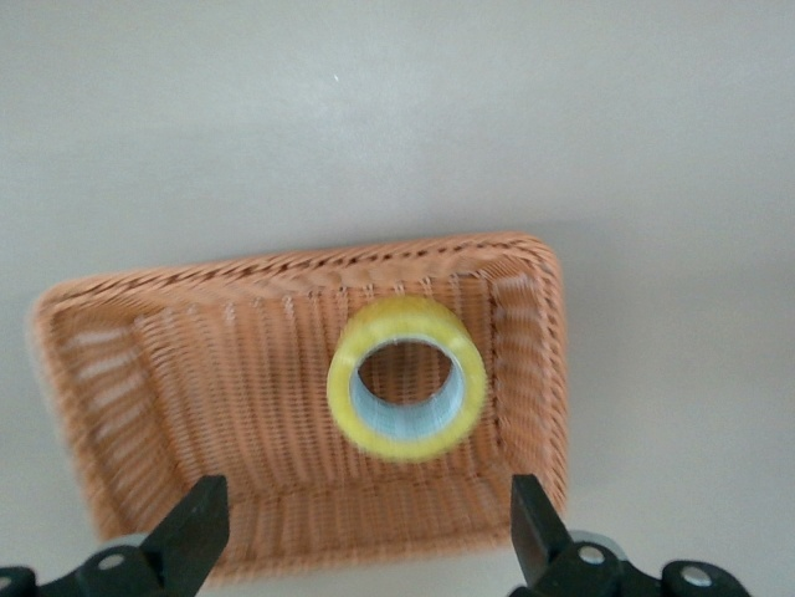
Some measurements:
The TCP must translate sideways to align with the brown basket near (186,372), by one hundred fifty-eight millimetres left.
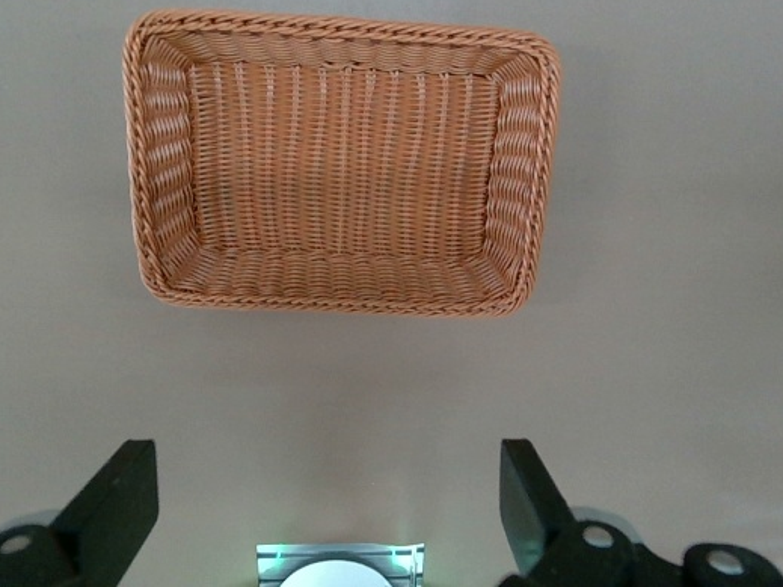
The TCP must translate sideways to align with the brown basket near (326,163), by twenty-seven millimetres left.
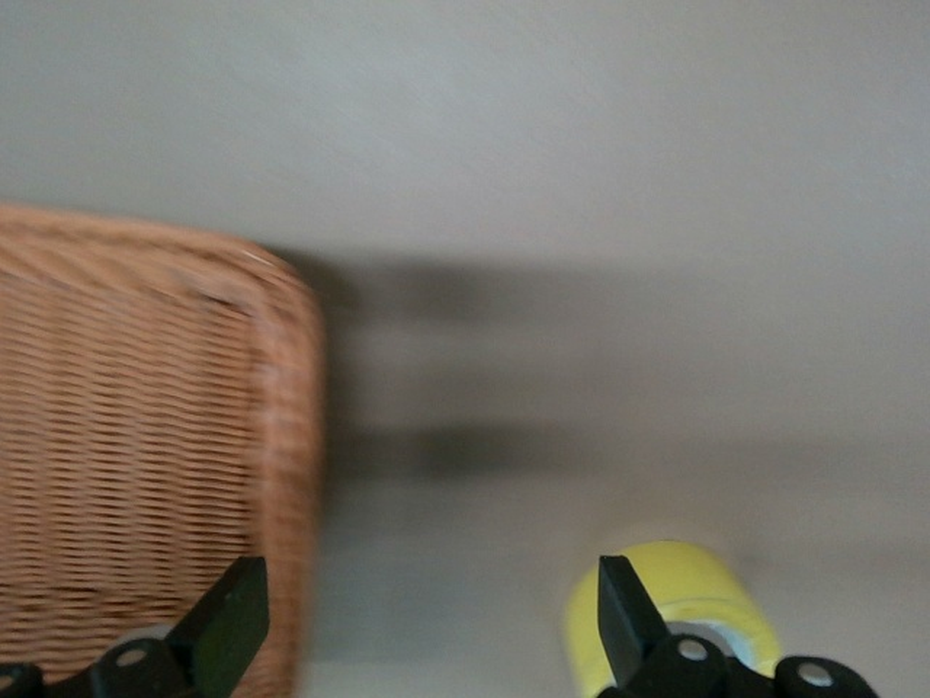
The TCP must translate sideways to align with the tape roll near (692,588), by one hundred twenty-two millimetres right.
